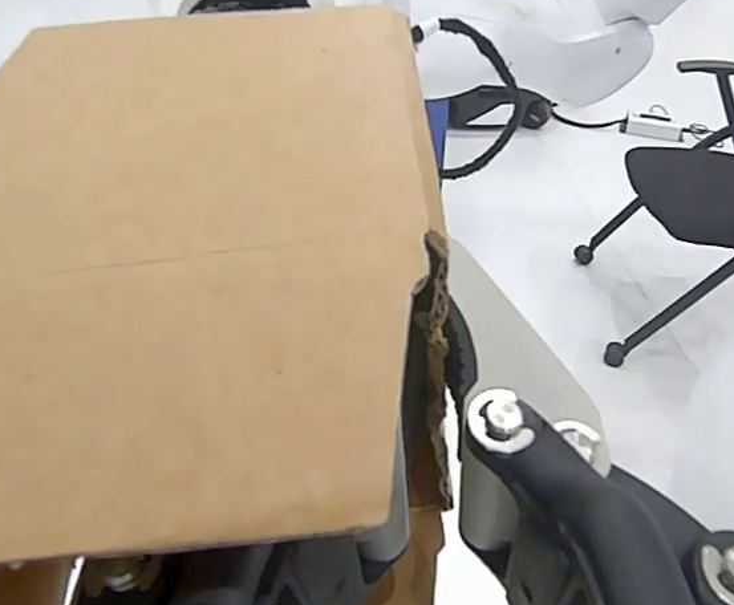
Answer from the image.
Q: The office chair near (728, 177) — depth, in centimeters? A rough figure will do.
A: Roughly 148 cm
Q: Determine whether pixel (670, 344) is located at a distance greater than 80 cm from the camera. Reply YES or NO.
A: YES
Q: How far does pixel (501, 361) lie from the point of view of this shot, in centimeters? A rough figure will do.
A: Roughly 10 cm
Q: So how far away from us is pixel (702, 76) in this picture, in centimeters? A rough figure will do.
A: Roughly 332 cm
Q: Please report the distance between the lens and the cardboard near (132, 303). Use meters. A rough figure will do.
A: Roughly 0.08 m
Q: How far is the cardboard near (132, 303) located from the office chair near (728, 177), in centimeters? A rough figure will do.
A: Roughly 171 cm
